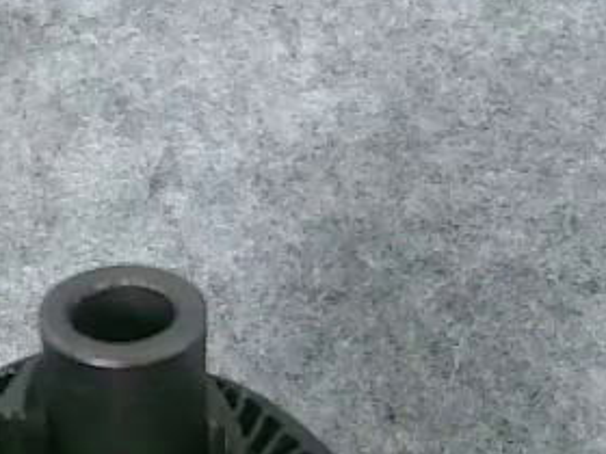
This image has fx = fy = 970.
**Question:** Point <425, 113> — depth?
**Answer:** About 25.9 centimeters.

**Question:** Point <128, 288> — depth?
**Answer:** About 12.4 centimeters.

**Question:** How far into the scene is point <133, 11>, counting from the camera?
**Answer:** About 27.3 centimeters.

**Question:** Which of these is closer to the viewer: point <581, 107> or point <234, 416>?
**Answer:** Point <234, 416>.

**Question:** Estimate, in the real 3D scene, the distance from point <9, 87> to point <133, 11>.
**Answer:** About 4.1 centimeters.

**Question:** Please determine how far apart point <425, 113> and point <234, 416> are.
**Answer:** About 15.2 centimeters.

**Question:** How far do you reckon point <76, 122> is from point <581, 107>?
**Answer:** About 13.1 centimeters.

